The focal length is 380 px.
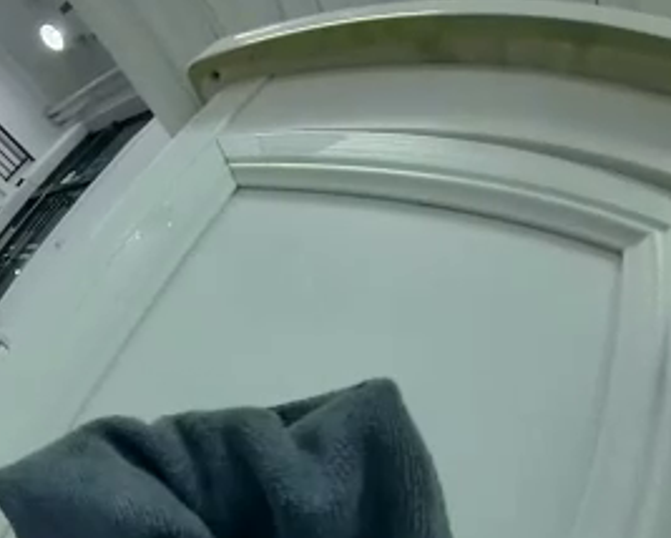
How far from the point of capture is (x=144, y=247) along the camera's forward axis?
199 millimetres

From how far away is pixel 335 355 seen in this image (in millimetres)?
133

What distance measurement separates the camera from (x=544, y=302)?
13.5 centimetres

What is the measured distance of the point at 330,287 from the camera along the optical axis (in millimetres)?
156

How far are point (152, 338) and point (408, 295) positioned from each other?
110mm

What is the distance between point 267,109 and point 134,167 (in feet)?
11.241

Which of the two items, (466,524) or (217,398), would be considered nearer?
(466,524)

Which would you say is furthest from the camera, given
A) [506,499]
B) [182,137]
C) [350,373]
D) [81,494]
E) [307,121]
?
[182,137]

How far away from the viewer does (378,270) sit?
15.8cm

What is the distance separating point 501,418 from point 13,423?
0.212m

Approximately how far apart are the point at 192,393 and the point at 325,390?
0.052 metres

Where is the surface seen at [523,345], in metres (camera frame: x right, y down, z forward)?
(0.062, 0.021, 0.125)

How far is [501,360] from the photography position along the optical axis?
4.81 inches

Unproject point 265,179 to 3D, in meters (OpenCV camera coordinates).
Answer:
(-0.037, -0.050, 0.216)

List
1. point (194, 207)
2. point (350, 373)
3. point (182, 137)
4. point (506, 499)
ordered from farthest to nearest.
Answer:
point (182, 137) > point (194, 207) > point (350, 373) > point (506, 499)

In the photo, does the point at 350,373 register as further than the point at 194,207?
No

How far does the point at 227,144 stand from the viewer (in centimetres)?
25.2

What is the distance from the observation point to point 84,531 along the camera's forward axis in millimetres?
67

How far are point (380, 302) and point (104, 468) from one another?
0.111m

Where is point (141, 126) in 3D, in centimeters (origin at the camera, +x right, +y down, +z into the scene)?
(-210.4, -179.7, 419.1)

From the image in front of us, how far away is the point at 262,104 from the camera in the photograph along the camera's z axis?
0.284 m

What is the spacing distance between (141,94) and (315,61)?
9.832ft

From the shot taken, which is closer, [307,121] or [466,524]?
[466,524]
